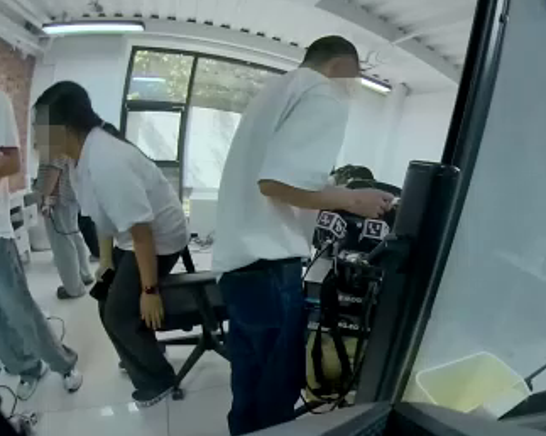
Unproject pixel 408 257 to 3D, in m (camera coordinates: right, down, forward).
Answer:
(0.084, 0.024, 0.145)

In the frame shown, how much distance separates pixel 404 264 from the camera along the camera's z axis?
14.6cm

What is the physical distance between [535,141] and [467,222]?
0.11 m

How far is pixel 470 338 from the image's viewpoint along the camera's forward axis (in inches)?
7.51

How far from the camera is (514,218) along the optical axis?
0.16 metres

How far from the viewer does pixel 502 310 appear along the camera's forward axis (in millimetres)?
190

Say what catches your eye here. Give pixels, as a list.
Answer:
- box (472,384)

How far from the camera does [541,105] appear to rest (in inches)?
5.36

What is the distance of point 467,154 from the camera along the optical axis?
0.13m

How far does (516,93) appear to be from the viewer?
0.13 meters

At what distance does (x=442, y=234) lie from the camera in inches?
5.28

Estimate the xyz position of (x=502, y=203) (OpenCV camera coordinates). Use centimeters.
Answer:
(18.2, -2.1, 15.4)
